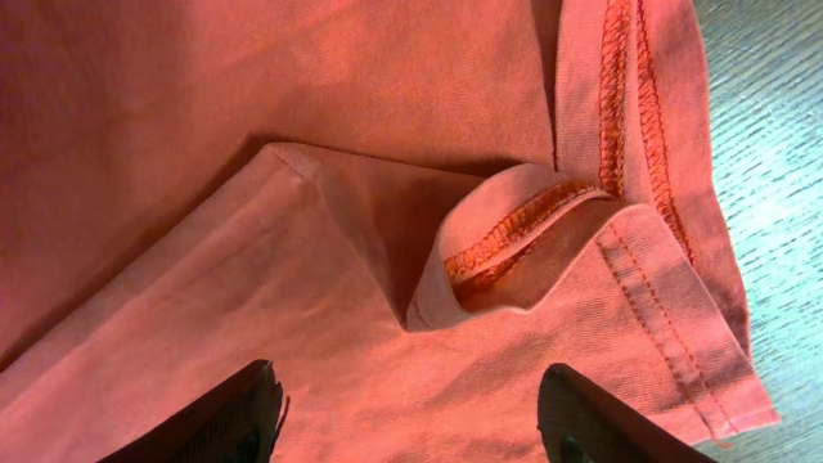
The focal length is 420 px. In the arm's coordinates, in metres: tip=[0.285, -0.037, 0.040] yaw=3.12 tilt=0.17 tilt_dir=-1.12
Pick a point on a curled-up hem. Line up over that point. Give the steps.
Curled-up hem: pixel (515, 245)
Going straight down, the gripper lands at: (419, 295)
Error right in the picture ≈ 0.028 m
Error up in the picture ≈ 0.023 m
Picture right, in the arm's axes = (cos(yaw), sin(yaw)) = (cos(3.12), sin(3.12)) = (-1.000, 0.022)
Picture up, in the arm's axes = (-sin(yaw), cos(yaw)) = (-0.022, -1.000)
Move = error right · picture right + error up · picture up = 0.028 · (-1.000, 0.022) + 0.023 · (-0.022, -1.000) = (-0.029, -0.022) m
Target = tip + move = (0.285, -0.037) + (-0.029, -0.022) = (0.256, -0.059) m
Distance to move = √((-0.029)² + (-0.022)²) = 0.036 m
Lined up already (within 0.02 m)? 0.036 ≥ 0.02, so no
